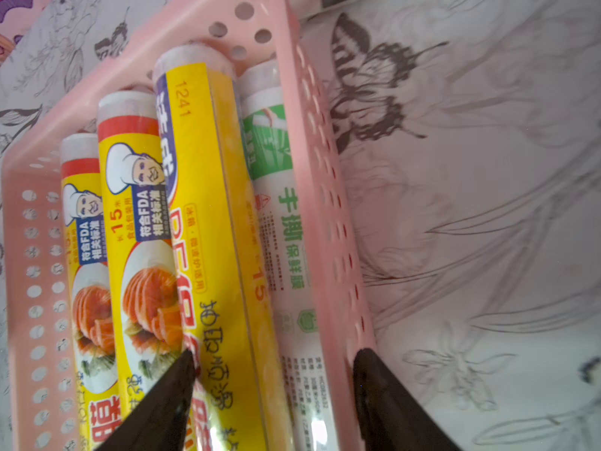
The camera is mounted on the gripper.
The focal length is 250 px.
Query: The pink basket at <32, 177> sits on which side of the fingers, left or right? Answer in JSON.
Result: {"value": "left"}
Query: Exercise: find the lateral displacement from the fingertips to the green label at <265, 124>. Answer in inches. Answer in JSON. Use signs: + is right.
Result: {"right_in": -0.2}
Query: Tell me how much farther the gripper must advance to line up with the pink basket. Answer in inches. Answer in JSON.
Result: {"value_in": 5.0}
